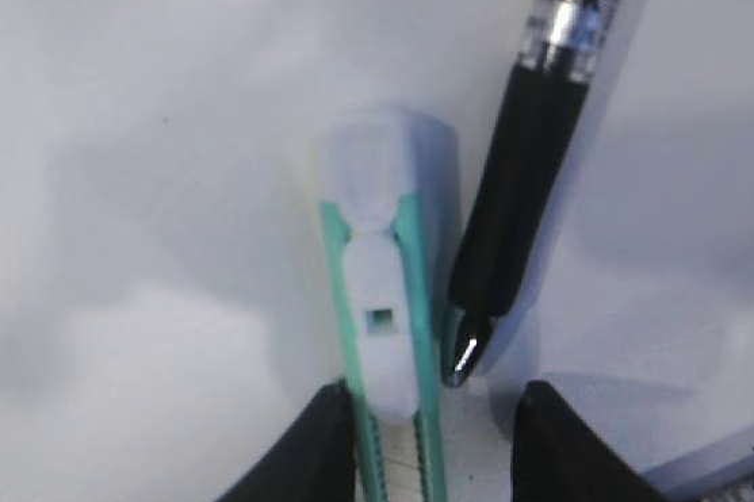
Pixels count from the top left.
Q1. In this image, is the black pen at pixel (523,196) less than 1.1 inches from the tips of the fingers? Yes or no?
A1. no

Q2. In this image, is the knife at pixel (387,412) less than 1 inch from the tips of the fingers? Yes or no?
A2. yes

